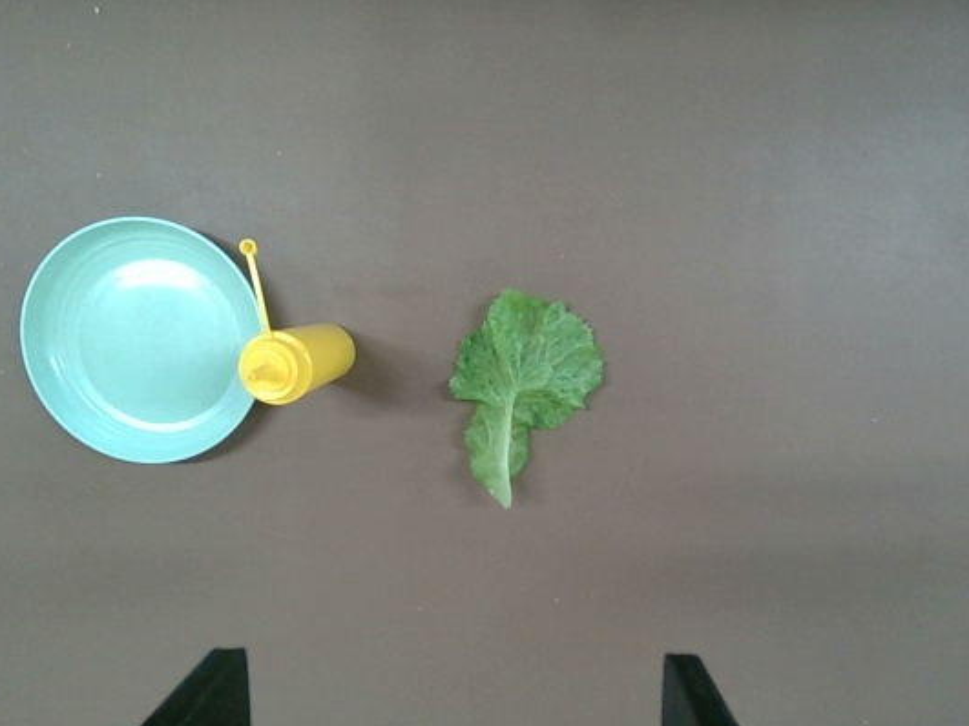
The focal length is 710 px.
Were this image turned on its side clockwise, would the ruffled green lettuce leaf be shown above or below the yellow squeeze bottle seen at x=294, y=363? below
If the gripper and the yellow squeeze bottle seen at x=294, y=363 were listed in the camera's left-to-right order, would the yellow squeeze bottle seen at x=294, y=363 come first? yes
